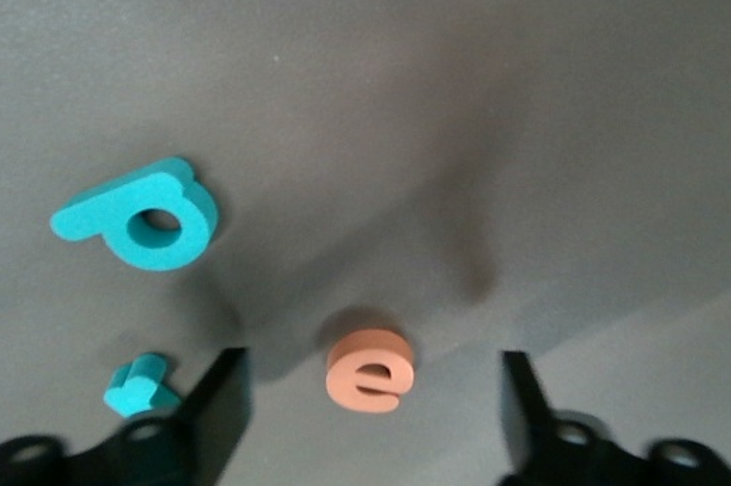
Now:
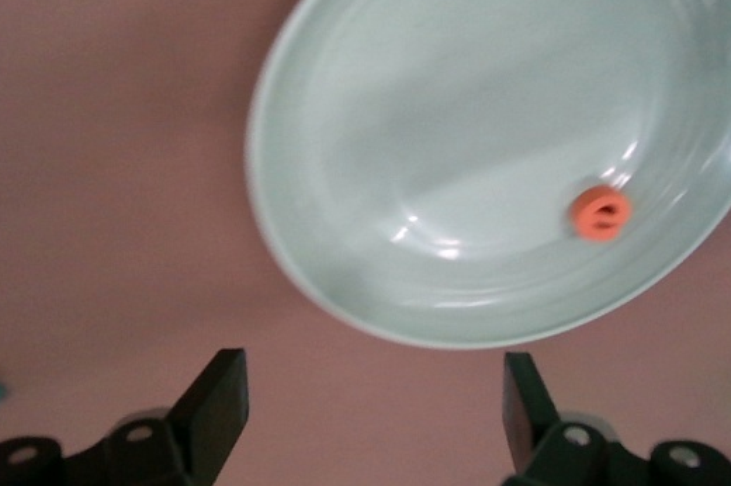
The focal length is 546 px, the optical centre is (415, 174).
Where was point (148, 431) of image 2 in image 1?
on the gripper
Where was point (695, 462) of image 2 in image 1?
on the gripper
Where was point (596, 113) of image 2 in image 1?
out of view
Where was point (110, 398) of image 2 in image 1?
[412, 212]
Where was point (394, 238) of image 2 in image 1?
out of view
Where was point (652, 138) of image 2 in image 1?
out of view
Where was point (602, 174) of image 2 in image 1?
out of view
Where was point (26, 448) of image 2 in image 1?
on the gripper
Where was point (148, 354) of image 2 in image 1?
[490, 80]
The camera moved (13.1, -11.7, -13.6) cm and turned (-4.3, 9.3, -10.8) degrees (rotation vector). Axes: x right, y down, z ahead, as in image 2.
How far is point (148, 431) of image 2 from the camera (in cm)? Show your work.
Same point in image 1: it moves with the camera, so can't triangulate
Estimated depth ≈ 11.0 cm
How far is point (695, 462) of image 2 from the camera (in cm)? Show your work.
Same point in image 1: it moves with the camera, so can't triangulate
Estimated depth ≈ 9.8 cm
